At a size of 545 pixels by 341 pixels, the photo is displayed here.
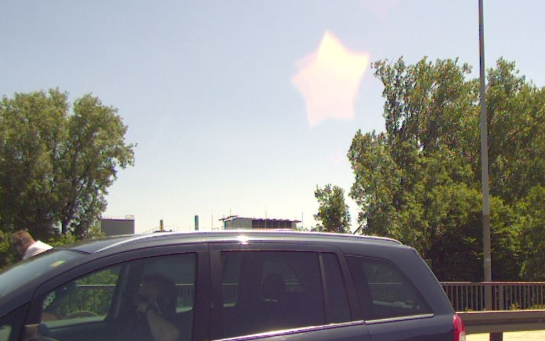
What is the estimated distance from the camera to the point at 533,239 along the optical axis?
44.2 meters

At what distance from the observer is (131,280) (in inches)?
123

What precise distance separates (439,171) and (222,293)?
138 feet

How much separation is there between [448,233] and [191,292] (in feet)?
169

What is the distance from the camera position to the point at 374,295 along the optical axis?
3.77 meters

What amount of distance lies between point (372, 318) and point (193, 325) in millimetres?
1279

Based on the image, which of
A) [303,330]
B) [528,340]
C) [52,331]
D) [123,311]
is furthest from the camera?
[528,340]

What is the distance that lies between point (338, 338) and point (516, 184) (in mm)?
59008

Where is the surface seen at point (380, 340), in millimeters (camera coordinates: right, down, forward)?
(630, 944, 3573)

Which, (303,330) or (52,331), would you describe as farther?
(303,330)

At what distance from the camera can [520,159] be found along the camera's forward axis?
6235cm

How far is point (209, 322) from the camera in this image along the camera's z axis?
3.61 m

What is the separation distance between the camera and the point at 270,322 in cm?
336

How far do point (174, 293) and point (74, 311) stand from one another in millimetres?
1700

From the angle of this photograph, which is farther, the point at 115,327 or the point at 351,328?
the point at 351,328

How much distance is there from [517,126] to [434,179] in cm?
2445

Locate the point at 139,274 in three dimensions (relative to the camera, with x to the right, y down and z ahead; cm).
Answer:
(-65, 49, 313)

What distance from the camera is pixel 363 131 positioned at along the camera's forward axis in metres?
73.6

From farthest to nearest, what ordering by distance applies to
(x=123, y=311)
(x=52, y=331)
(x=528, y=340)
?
(x=528, y=340), (x=123, y=311), (x=52, y=331)

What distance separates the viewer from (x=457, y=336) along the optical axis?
13.0ft

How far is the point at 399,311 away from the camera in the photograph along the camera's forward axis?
3.74 metres

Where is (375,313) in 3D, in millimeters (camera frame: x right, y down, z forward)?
(617, 821, 3705)

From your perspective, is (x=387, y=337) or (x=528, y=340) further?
(x=528, y=340)
